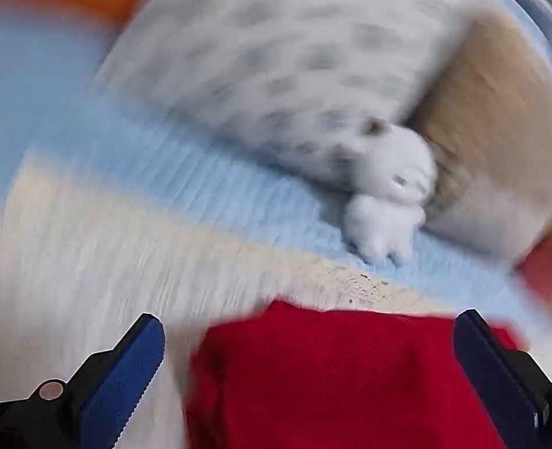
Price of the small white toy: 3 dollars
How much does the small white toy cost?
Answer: 3 dollars
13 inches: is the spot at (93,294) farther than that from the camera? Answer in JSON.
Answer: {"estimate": false}
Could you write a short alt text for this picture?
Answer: A gripper's view of red fabric on a bed, with a small white toy and cushions behind it.
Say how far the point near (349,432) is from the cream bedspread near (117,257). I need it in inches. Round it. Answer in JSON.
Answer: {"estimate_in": 9}
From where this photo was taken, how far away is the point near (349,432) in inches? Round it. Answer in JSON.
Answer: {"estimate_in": 9}
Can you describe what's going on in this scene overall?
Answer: The two fingers of a gripper are seen at the bottom corners, with a piece of red cloth between them. Beyond it are pale cream and light blue bedding, a small white toy animal, and a couple of cushions, one patterned and one brownish. The picture is rather blurry.
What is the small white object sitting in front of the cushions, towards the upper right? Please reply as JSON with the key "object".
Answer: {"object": "white toy animal"}
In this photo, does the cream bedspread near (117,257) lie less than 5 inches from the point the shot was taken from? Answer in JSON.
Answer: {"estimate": false}
